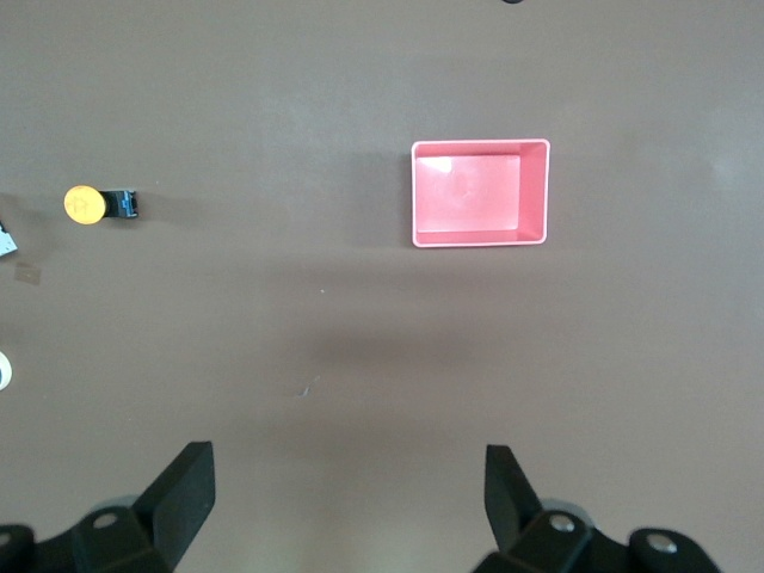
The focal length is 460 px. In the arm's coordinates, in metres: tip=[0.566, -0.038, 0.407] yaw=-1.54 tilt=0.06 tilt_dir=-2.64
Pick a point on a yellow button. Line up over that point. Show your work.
Yellow button: pixel (84, 202)
Where the gripper would land: (363, 280)
Gap right in the image ≈ -0.280 m
Gap up in the image ≈ 0.098 m
Image right, in the arm's axes = (cos(yaw), sin(yaw)) = (cos(-1.54), sin(-1.54)) = (0.031, -1.000)
Image up, in the arm's axes = (-sin(yaw), cos(yaw)) = (1.000, 0.031)
Move = gap right * image right + gap up * image up = -0.280 * (0.031, -1.000) + 0.098 * (1.000, 0.031) = (0.089, 0.283) m
Target = tip + move = (0.566, -0.038) + (0.089, 0.283) = (0.655, 0.245) m
Length of the move = sqrt(0.089^2 + 0.283^2) = 0.297 m
Lined up before the move (within 0.02 m)? 0.297 >= 0.02, so no
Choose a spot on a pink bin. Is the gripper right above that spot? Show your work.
Pink bin: pixel (479, 190)
Where the gripper would land: (363, 280)
Gap right in the image ≈ 0.139 m
Gap up in the image ≈ 0.106 m
Image right, in the arm's axes = (cos(yaw), sin(yaw)) = (cos(-1.54), sin(-1.54)) = (0.031, -1.000)
Image up, in the arm's axes = (-sin(yaw), cos(yaw)) = (1.000, 0.031)
Move = gap right * image right + gap up * image up = 0.139 * (0.031, -1.000) + 0.106 * (1.000, 0.031) = (0.110, -0.136) m
Target = tip + move = (0.566, -0.038) + (0.110, -0.136) = (0.676, -0.174) m
Length of the move = sqrt(0.110^2 + (-0.136)^2) = 0.175 m
Lined up (within 0.02 m)? 0.175 >= 0.02, so no
